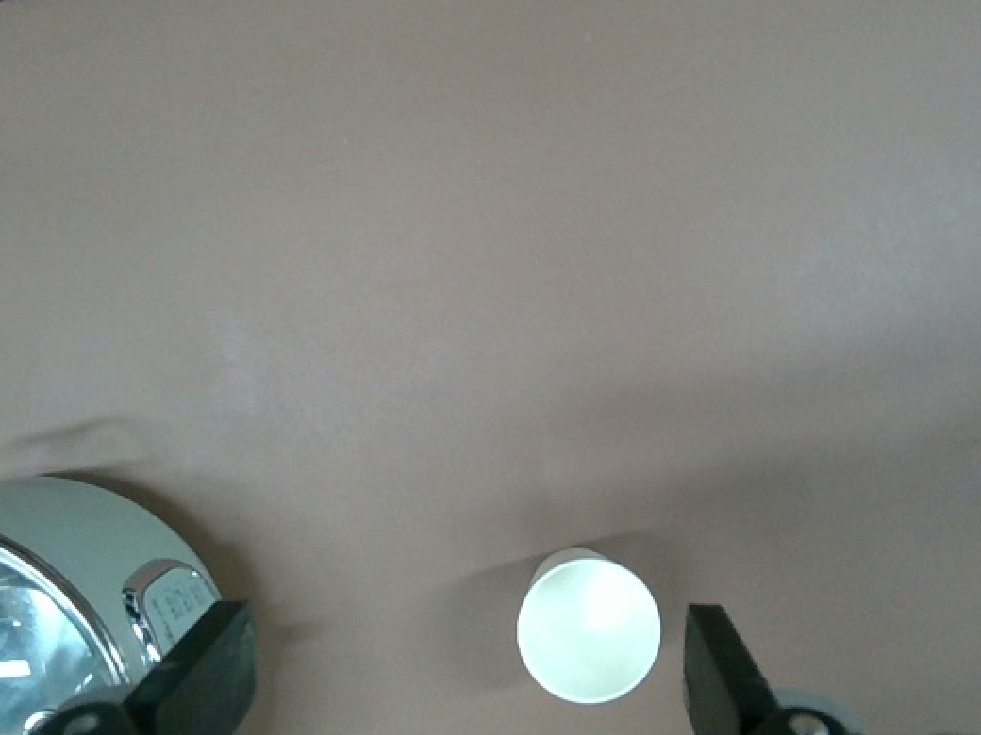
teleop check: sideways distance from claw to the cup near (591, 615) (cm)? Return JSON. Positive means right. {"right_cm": 5.1}
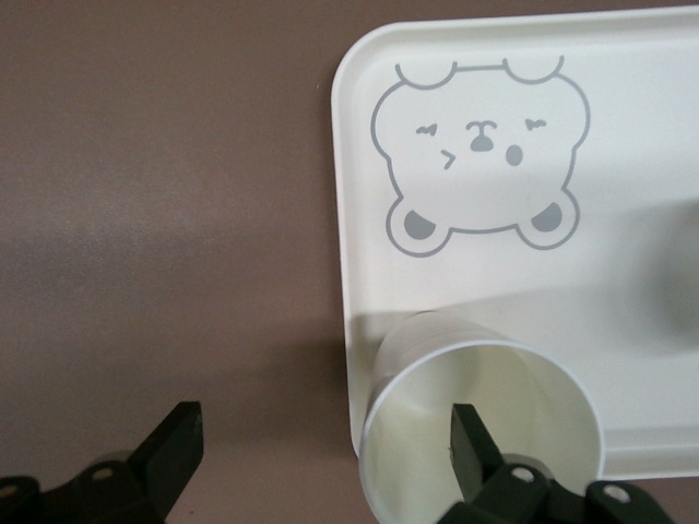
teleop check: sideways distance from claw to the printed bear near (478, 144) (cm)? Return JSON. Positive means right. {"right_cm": 7.0}
